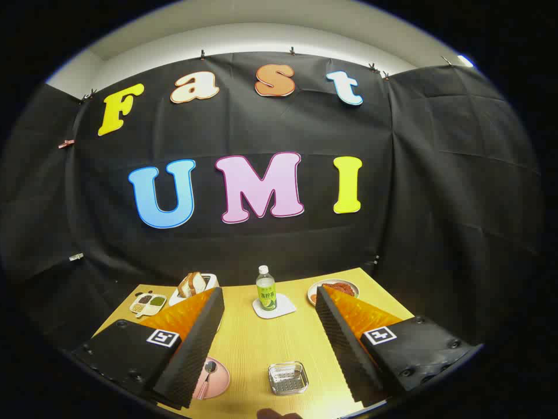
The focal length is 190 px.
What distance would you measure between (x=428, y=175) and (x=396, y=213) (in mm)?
296

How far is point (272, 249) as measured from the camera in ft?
2.66

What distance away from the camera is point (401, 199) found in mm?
843

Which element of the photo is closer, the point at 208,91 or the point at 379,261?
the point at 208,91

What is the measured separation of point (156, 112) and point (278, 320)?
1.11m

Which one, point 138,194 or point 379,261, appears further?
point 379,261

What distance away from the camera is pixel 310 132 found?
2.556 ft

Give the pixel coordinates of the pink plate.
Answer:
(220, 382)

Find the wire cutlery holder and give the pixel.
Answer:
(289, 377)

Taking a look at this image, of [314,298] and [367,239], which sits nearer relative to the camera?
[314,298]

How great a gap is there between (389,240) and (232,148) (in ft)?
3.09

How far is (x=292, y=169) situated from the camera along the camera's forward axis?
770 millimetres

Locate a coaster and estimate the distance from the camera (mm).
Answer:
(285,307), 591 mm

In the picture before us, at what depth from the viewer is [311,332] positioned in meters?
0.46

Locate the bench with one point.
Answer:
[255,343]

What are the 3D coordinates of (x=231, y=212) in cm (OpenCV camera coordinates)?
(-19.4, 1.1, 75.6)

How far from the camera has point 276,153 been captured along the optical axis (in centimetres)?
75.6

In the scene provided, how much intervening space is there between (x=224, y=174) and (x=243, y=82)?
53.8cm

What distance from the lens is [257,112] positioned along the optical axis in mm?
725

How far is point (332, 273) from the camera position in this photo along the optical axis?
88.3cm

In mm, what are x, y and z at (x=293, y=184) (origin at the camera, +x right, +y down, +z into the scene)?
(62, -117, 781)
